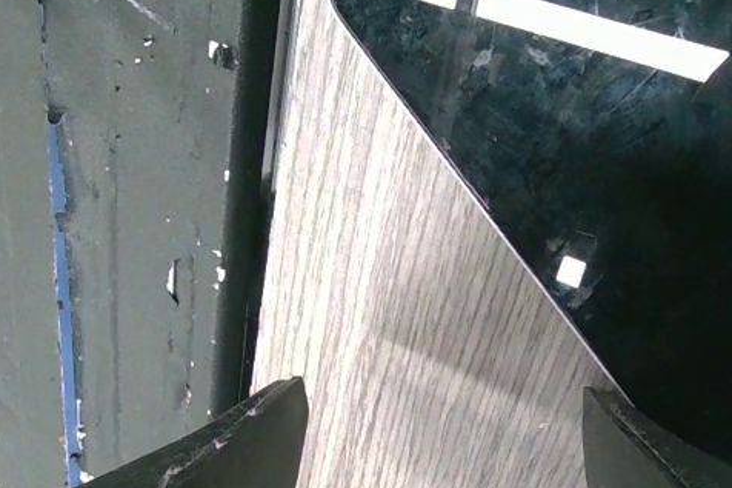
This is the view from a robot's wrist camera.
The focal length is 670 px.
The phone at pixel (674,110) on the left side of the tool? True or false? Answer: false
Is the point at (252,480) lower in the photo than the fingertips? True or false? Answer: true
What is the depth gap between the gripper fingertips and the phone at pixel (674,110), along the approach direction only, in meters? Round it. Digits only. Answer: 0.02
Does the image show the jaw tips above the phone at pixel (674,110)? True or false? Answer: false
